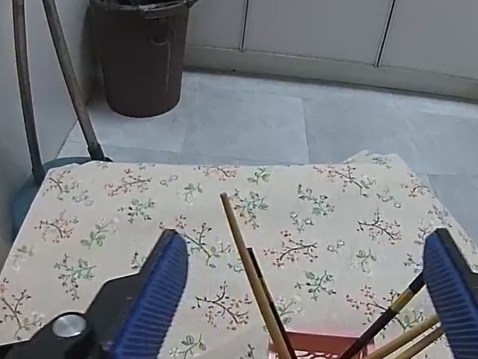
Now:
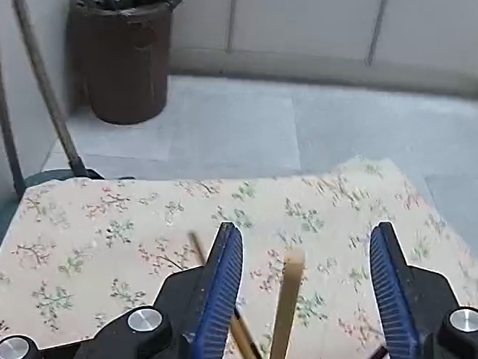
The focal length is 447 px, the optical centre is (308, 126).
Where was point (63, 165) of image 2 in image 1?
[79, 152]
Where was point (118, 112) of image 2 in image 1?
[133, 105]
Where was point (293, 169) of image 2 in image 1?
[301, 162]
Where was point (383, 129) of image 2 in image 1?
[389, 129]
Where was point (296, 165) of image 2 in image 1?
[304, 159]
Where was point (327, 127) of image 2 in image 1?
[336, 125]
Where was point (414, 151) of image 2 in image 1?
[418, 151]
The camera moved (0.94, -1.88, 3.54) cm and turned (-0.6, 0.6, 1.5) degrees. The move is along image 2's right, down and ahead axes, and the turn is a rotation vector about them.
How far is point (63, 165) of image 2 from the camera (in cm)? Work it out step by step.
In image 1: (79, 152)
Lens distortion: too large to triangulate
Estimated depth ≈ 89.6 cm
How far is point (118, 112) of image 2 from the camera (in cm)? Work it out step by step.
In image 1: (133, 105)
Lens distortion: too large to triangulate
Estimated depth ≈ 102.5 cm
